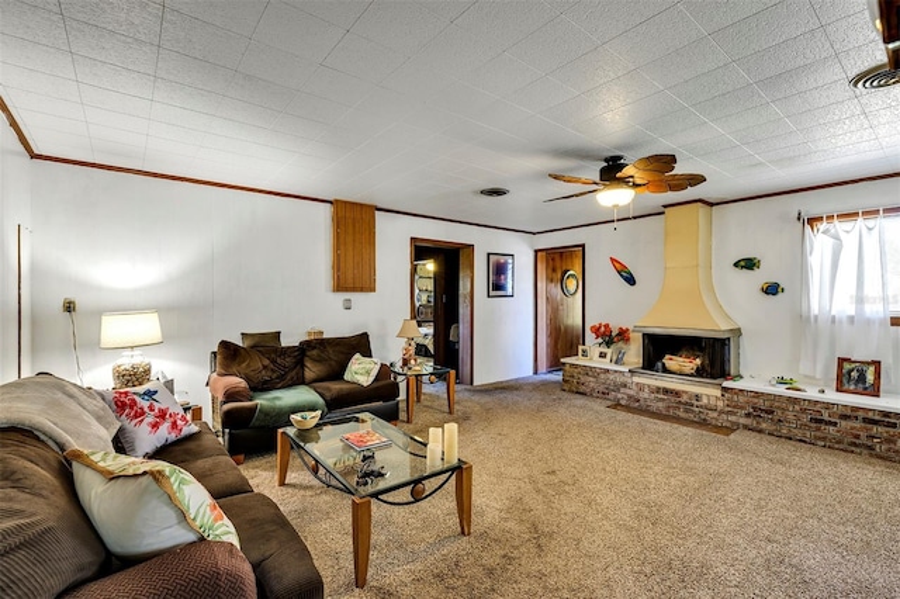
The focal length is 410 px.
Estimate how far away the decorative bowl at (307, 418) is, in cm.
283.8
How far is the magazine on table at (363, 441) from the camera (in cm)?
267.0
